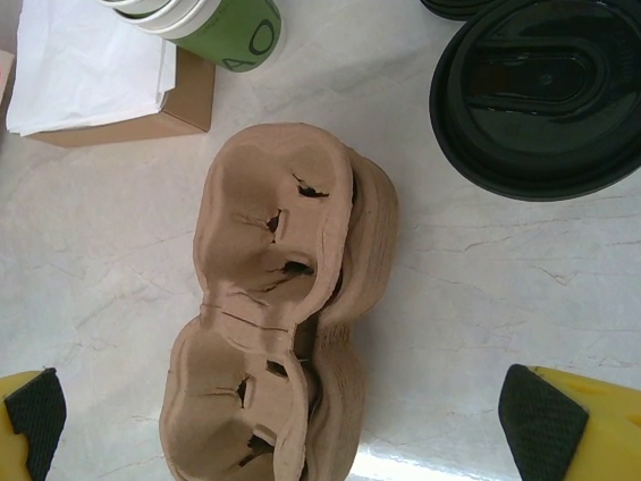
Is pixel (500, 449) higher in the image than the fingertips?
no
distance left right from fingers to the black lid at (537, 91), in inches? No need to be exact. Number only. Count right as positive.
4
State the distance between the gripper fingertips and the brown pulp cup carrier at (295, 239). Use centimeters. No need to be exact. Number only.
18
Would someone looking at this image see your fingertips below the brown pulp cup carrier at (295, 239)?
yes
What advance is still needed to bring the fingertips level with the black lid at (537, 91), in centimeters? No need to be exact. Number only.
11
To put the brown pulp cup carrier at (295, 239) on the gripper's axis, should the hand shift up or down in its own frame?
down
